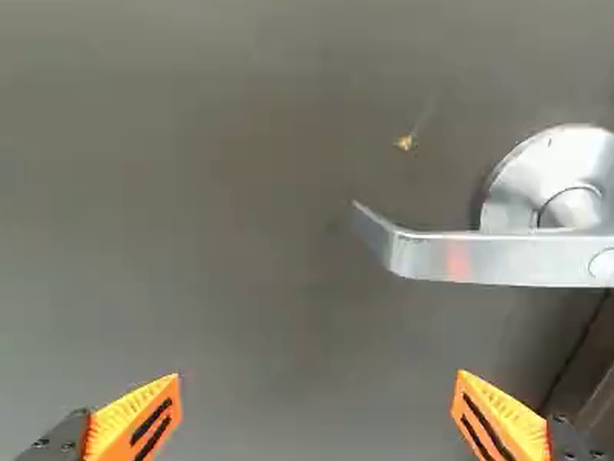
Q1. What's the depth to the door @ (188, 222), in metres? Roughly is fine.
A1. Approximately 0.24 m.

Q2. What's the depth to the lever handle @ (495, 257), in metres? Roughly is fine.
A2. Approximately 0.17 m.

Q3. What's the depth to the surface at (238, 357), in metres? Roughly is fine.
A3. Approximately 0.29 m.

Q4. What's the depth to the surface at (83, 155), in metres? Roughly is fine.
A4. Approximately 0.23 m.

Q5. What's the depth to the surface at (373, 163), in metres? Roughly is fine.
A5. Approximately 0.22 m.

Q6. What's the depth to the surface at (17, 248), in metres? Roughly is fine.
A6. Approximately 0.26 m.

